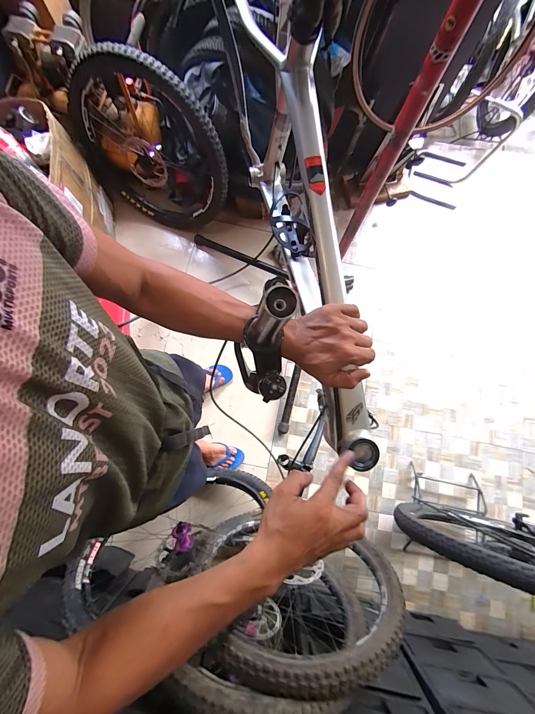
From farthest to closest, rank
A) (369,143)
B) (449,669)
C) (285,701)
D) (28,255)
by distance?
1. (369,143)
2. (449,669)
3. (285,701)
4. (28,255)

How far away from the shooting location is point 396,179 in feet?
5.199

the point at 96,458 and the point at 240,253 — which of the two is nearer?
the point at 96,458

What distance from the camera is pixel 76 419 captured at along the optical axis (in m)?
0.272

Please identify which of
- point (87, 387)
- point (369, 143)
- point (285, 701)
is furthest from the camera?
point (369, 143)

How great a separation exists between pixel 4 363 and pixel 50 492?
3.91 inches

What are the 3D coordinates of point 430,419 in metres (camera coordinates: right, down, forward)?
(0.792, 0.305, 1.459)

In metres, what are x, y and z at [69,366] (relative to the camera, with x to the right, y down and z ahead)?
(-0.159, 0.008, 0.241)

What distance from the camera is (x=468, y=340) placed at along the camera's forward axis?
1526 millimetres

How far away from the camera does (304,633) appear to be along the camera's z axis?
1014 millimetres

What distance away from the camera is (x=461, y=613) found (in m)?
1.306

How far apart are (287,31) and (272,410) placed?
1231mm

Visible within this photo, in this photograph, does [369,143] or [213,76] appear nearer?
[213,76]

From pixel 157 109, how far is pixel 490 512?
7.687ft

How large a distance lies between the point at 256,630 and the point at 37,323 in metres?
1.136

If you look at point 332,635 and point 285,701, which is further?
point 332,635

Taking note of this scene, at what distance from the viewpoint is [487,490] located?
1388mm

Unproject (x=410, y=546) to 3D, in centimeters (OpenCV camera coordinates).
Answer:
(65.0, 86.1, 135.9)

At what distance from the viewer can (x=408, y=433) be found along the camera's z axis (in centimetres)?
143.7

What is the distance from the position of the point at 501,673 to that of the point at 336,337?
1.469 metres

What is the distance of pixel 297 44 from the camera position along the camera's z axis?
392 millimetres

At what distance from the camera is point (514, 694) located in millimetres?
955

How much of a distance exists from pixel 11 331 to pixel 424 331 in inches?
66.15
